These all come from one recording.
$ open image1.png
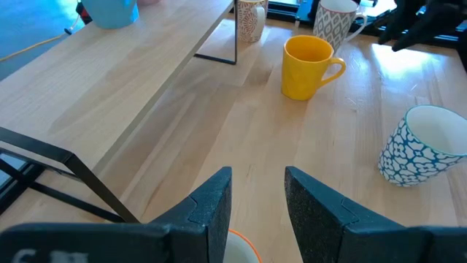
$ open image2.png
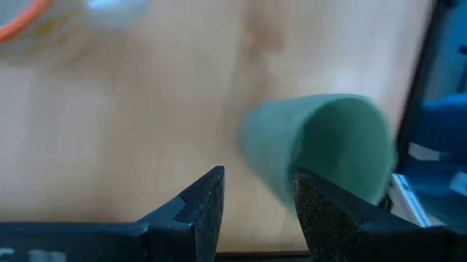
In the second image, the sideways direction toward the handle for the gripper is left.
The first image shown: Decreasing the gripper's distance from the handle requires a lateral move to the right.
